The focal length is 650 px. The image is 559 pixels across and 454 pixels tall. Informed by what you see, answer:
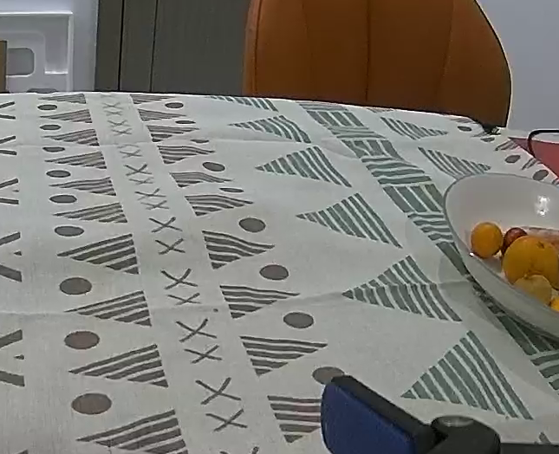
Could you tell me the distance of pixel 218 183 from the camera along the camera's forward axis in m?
0.49

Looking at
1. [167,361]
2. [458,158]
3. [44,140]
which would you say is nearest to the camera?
[167,361]

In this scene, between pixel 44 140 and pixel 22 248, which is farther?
pixel 44 140

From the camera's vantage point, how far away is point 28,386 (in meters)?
0.28

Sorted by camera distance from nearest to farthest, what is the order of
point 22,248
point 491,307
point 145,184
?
point 22,248 → point 491,307 → point 145,184

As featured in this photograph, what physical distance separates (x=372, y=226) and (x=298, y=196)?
6.2cm

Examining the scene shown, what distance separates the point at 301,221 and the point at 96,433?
0.755 feet

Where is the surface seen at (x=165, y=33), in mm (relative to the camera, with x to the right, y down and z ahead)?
(-309, -553, 1764)

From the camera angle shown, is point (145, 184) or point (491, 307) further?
point (145, 184)

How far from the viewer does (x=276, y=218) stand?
1.481ft

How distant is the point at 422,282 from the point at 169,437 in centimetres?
21.8

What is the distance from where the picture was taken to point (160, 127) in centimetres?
56.6

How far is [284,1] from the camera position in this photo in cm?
84.8

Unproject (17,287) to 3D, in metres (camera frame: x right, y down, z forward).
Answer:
(-0.147, 0.035, 0.344)

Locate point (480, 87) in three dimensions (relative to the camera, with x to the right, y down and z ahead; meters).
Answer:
(0.333, -0.220, 0.993)

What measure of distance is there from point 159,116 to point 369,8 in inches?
19.98

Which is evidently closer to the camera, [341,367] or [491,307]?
[341,367]

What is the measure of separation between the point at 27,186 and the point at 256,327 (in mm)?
203

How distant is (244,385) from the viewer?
12.50 inches

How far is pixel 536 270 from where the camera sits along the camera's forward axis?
0.42 metres

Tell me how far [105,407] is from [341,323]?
0.15m

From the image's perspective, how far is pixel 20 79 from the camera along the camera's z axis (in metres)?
1.67

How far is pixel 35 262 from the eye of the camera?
1.183ft
